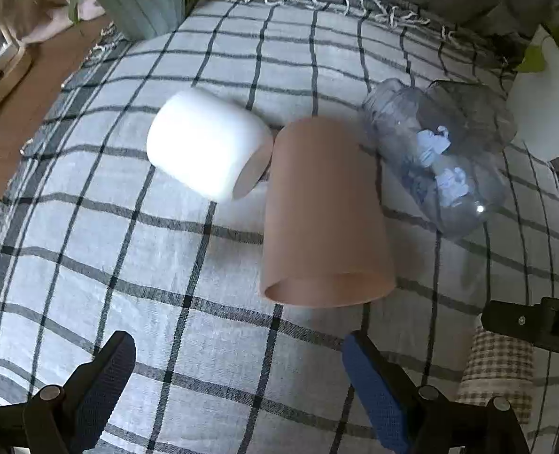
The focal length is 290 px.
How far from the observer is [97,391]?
62 millimetres

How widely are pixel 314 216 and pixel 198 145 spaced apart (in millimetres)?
81

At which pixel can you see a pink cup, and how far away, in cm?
(324, 214), 13.8 cm

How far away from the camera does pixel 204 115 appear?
162mm

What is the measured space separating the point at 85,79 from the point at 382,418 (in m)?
0.420

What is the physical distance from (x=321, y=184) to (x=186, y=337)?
126mm

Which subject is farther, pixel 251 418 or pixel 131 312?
pixel 131 312

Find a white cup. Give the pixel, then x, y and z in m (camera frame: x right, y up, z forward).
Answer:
(209,148), at (-0.040, 0.047, 0.163)

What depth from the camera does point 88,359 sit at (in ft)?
0.515

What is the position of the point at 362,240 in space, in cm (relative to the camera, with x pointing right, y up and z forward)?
(4.0, -0.6, 13.3)

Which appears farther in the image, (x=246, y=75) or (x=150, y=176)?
(x=246, y=75)

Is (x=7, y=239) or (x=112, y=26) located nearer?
(x=7, y=239)

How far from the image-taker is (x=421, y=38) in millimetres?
328

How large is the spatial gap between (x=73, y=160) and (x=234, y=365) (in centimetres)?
23.4

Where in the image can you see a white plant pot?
(557, 115)

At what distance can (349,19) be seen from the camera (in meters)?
0.329

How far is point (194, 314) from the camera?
0.177 metres

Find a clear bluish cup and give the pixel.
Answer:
(433,157)

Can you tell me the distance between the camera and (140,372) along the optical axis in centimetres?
15.8

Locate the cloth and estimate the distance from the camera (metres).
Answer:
(128, 266), 0.186 metres

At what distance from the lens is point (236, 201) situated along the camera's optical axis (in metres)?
0.210

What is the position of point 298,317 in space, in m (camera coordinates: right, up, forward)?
(0.013, -0.058, 0.181)
